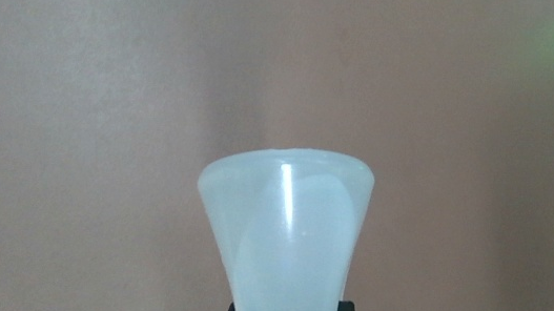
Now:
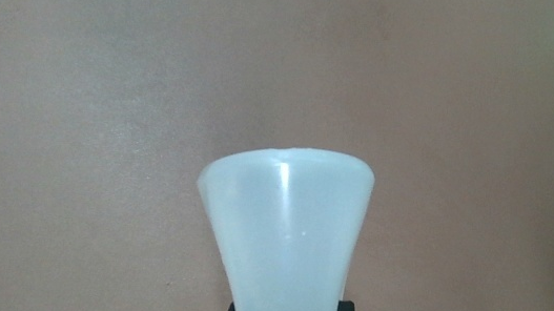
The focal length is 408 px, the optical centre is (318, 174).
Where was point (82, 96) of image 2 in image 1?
[47, 107]
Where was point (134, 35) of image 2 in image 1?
[99, 47]
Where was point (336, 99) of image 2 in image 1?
[291, 122]
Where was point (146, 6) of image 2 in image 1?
[113, 17]
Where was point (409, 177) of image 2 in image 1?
hidden
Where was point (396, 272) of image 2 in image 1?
hidden
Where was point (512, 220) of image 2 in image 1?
[434, 238]
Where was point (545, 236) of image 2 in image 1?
[459, 253]
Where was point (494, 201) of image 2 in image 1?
[421, 221]
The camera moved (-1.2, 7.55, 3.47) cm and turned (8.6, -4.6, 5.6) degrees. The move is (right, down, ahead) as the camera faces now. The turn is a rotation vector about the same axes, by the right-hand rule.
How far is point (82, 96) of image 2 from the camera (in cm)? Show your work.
Match in image 1: (47, 107)
Lens distortion: small
Corrected for the turn = (47, 107) rotated by (-8.6, 4.6, -5.6) degrees = (92, 194)
Shift in y = 194 − 96 = 98 px
Pixels from centre = 194 − 174 = 20 px
Depth = (focal length × move down − pixels from centre × move ahead) ÷ shift = (408 × 7.55 − 20 × 3.47) ÷ 98 = (3080.4 − 69.4) ÷ 98 = 3011 ÷ 98 = 30.7 cm
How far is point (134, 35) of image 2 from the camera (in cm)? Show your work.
Match in image 1: (99, 47)
Lens distortion: small
Corrected for the turn = (99, 47) rotated by (-8.6, 4.6, -5.6) degrees = (138, 134)
Shift in y = 134 − 35 = 99 px
Pixels from centre = 134 − 174 = -40 px
Depth = (focal length × move down − pixels from centre × move ahead) ÷ shift = (408 × 7.55 − (-40) × 3.47) ÷ 99 = (3080.4 − (-138.8)) ÷ 99 = 3219.2 ÷ 99 = 32.5 cm
